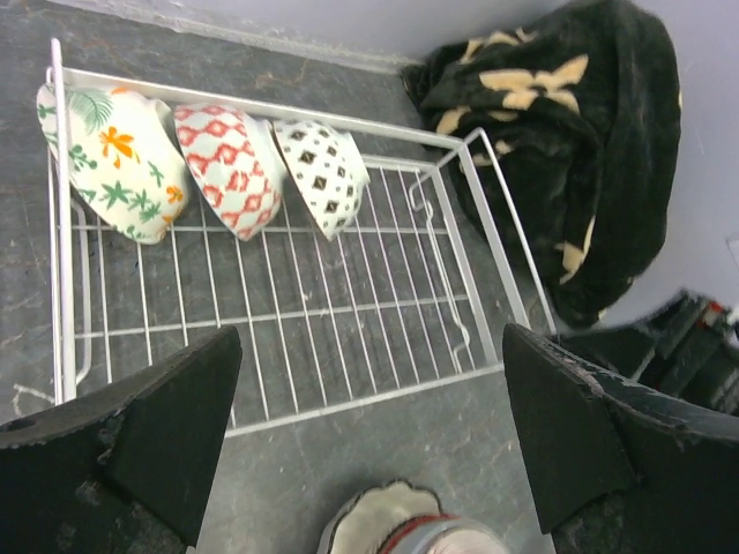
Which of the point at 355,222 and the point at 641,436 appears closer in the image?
the point at 641,436

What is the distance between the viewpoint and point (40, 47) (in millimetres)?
411

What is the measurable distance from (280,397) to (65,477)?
1.170 ft

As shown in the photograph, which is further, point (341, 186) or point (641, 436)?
point (341, 186)

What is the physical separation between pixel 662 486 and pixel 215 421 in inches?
4.10

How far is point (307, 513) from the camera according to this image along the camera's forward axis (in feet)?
1.258

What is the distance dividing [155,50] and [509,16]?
497 mm

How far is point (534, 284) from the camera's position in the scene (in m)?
0.677

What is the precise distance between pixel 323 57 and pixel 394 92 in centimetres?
11.9

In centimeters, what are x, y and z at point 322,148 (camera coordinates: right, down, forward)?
(-4.4, -10.4, 36.6)

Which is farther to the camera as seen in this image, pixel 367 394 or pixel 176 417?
pixel 367 394

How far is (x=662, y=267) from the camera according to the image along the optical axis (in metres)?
0.685

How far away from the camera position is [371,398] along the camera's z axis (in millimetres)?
446

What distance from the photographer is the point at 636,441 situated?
0.237ft

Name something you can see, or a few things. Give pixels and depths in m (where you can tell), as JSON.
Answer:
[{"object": "black patterned fleece blanket", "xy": [554, 150], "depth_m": 0.550}, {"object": "shallow white wire dish rack", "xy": [346, 312]}]

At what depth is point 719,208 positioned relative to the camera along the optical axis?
24.30 inches

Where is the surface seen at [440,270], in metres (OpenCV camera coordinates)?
(0.082, -0.007, 0.582)

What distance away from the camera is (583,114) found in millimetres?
530
